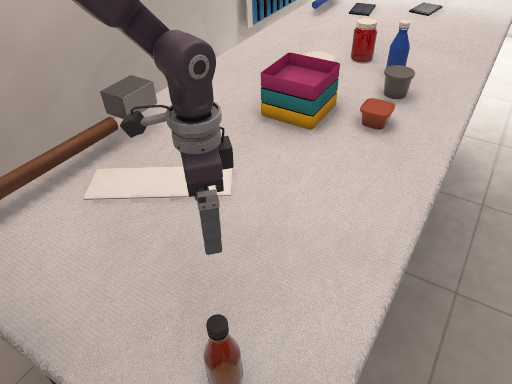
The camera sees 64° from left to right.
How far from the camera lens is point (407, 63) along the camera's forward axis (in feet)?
5.03

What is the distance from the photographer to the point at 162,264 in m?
0.83

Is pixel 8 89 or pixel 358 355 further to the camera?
pixel 8 89

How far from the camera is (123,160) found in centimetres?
110.9

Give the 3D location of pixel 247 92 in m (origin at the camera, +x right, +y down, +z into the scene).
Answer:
(-0.029, -0.339, 1.390)

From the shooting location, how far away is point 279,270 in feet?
2.66

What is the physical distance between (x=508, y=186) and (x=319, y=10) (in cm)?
132.5

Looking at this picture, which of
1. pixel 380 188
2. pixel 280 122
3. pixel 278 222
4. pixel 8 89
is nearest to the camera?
pixel 278 222

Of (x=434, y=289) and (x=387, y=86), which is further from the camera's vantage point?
(x=434, y=289)

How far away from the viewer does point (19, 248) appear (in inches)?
34.44

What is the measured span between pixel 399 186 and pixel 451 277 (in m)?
0.91

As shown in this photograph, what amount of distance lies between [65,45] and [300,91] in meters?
1.49

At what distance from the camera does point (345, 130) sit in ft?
3.91

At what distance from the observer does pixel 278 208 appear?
94.8 cm

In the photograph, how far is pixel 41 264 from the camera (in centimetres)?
83.9

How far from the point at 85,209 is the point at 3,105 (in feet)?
4.22

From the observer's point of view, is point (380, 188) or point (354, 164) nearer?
point (380, 188)

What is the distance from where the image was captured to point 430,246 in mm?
1815

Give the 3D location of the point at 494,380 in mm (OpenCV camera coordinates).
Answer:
(798, 631, 1364)

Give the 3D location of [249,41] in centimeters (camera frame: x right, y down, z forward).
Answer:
(-2.8, -64.4, 174.3)

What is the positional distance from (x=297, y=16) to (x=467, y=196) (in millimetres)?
1234

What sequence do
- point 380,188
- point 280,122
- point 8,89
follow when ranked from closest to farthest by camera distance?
point 380,188 → point 280,122 → point 8,89

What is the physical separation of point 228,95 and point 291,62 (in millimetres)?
235
